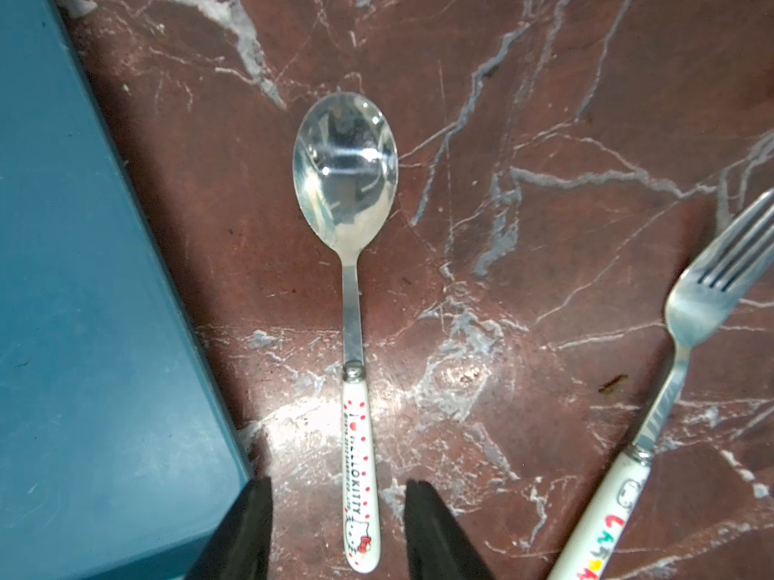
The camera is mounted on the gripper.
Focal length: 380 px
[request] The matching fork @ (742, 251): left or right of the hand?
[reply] Right.
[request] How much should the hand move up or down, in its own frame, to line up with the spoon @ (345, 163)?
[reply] Up by 6.8 centimeters.
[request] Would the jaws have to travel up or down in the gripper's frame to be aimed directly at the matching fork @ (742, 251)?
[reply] Up.
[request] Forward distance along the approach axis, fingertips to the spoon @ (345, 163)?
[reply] Roughly 6.0 centimeters.
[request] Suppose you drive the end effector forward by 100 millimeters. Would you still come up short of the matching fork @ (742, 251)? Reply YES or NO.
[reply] NO.
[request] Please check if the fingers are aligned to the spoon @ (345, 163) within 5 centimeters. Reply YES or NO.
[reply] NO.
